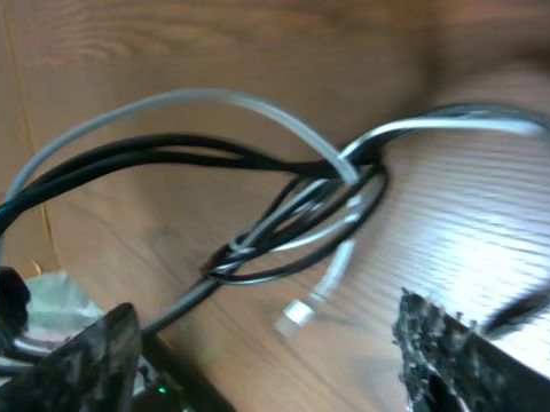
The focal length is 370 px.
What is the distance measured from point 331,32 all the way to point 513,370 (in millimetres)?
196

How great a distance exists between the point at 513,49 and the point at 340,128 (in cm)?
9.2

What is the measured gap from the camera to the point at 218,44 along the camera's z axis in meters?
0.281

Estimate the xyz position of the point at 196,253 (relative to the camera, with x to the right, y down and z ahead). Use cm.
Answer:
(-8.2, 4.9, 38.2)

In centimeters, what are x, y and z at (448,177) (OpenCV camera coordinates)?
(8.6, -1.4, 18.9)

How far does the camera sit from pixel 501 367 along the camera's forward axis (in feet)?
0.213

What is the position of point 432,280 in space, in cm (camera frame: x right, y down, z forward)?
(8.7, 4.1, 20.8)

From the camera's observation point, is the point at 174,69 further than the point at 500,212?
Yes

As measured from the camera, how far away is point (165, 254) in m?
0.437

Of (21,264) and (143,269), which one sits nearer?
(143,269)

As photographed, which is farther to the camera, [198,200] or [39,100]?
[39,100]

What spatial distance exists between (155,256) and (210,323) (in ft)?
0.387

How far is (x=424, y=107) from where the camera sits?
0.617 ft

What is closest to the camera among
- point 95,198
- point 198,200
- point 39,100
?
point 198,200

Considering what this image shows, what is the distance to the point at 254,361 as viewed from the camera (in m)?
0.358

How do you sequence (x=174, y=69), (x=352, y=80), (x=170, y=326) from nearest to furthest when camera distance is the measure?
(x=352, y=80)
(x=174, y=69)
(x=170, y=326)

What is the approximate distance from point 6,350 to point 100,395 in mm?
52

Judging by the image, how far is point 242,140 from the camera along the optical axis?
0.948 ft

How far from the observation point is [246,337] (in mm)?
356

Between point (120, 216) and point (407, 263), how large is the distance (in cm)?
40.8

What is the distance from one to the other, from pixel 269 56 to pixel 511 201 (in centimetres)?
16.7

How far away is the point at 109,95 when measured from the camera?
0.435 metres

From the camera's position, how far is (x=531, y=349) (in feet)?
0.596
